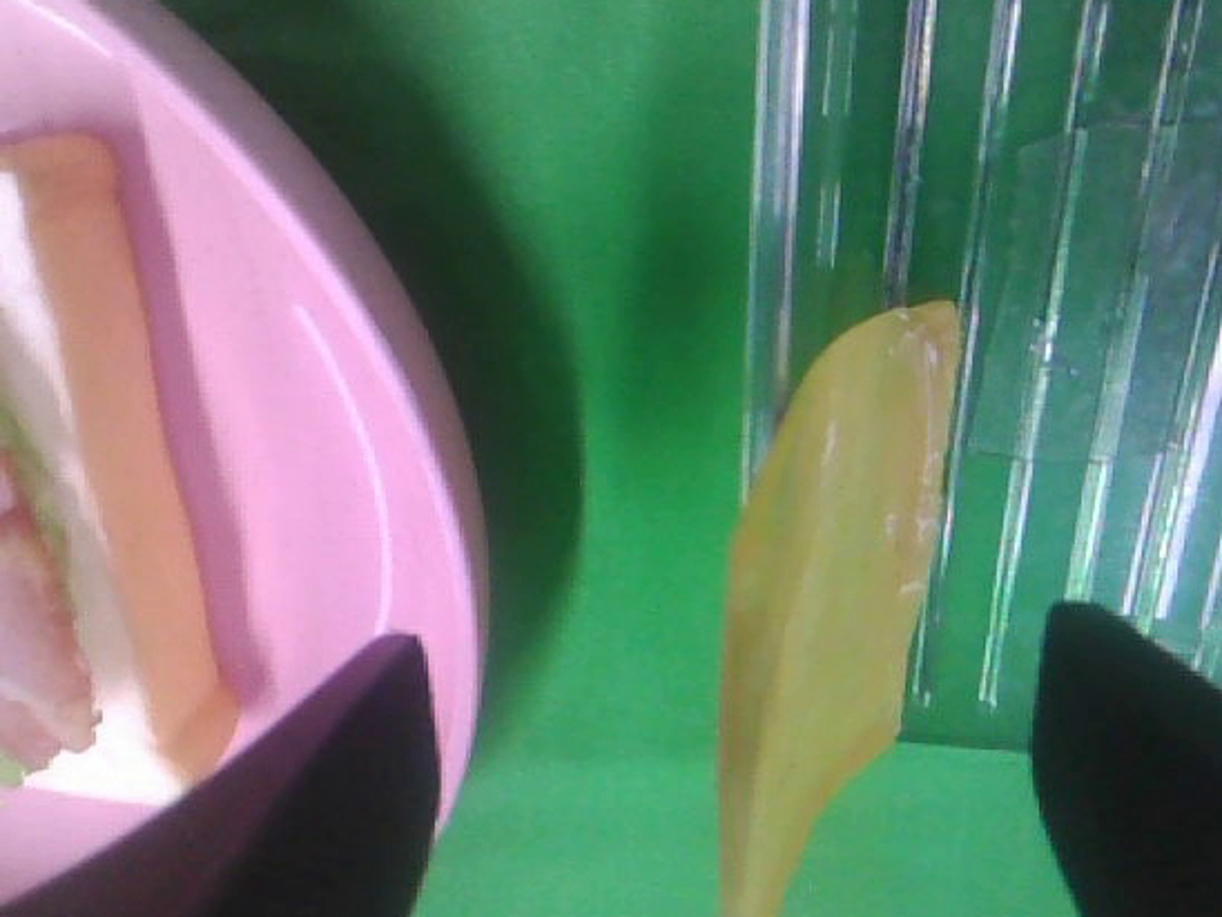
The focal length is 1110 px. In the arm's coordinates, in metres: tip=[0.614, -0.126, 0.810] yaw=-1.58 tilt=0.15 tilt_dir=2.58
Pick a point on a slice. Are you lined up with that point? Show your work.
Slice: pixel (835, 541)
Where the gripper would land: (737, 420)
Error right in the image: about 0.014 m
Error up in the image: about 0.001 m
Image right, in the arm's axes = (cos(yaw), sin(yaw)) = (cos(-1.58), sin(-1.58)) = (-0.009, -1.000)
Image up, in the arm's axes = (-sin(yaw), cos(yaw)) = (1.000, -0.009)
Move = error right * image right + error up * image up = 0.014 * (-0.009, -1.000) + 0.001 * (1.000, -0.009) = (0.001, -0.014) m
Target = tip + move = (0.614, -0.126) + (0.001, -0.014) = (0.615, -0.140) m
Distance to move = sqrt(0.001^2 + (-0.014)^2) = 0.014 m
Lined up (within 0.02 m)? 0.014 < 0.02, so yes
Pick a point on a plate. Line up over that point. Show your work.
Plate: pixel (308, 411)
Where the gripper would land: (737, 420)
Error right in the image: about -0.069 m
Error up in the image: about -0.002 m
Image right, in the arm's axes = (cos(yaw), sin(yaw)) = (cos(-1.58), sin(-1.58)) = (-0.009, -1.000)
Image up, in the arm's axes = (-sin(yaw), cos(yaw)) = (1.000, -0.009)
Move = error right * image right + error up * image up = -0.069 * (-0.009, -1.000) + (-0.002) * (1.000, -0.009) = (-0.001, 0.069) m
Target = tip + move = (0.614, -0.126) + (-0.001, 0.069) = (0.613, -0.057) m
Distance to move = sqrt((-0.001)^2 + 0.069^2) = 0.069 m
Lined up before moving (within 0.02 m)? 0.069 >= 0.02, so no
